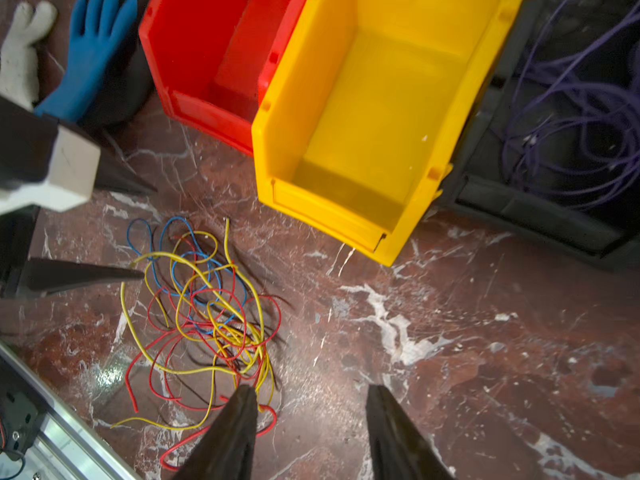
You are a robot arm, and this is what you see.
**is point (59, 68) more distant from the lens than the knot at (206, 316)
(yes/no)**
yes

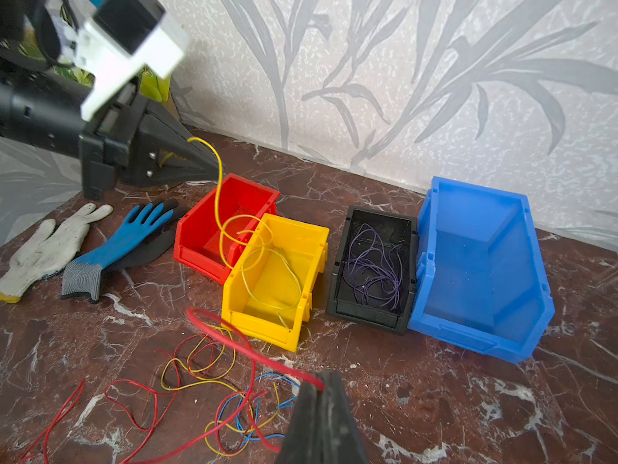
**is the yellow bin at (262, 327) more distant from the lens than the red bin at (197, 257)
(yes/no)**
no

